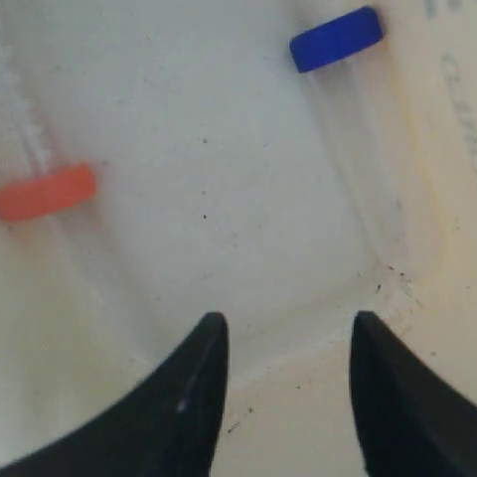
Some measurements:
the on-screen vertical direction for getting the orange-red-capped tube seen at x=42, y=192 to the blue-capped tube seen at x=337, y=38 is up
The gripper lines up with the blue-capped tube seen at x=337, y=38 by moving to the right.
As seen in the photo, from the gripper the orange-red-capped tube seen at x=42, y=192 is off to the left.
